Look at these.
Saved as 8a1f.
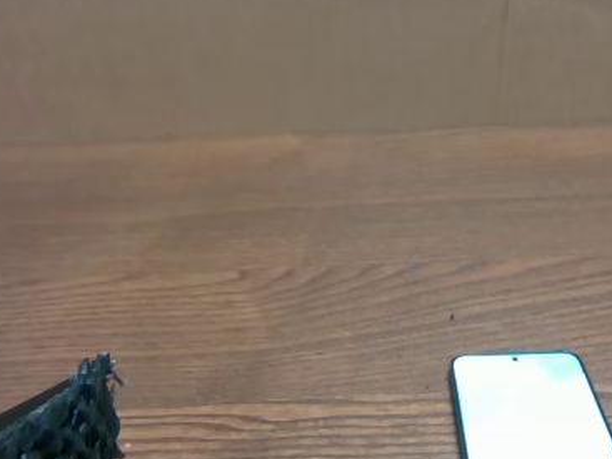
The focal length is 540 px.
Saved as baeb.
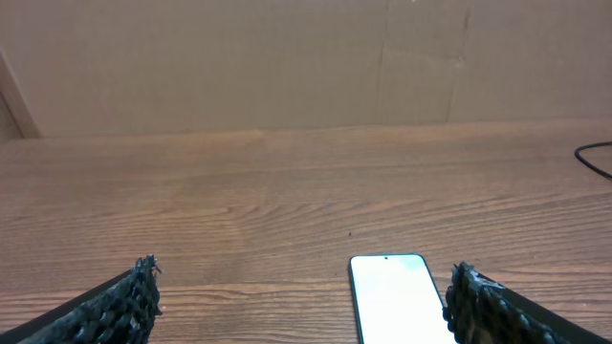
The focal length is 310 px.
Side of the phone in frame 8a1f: right.
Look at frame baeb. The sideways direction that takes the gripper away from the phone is left.
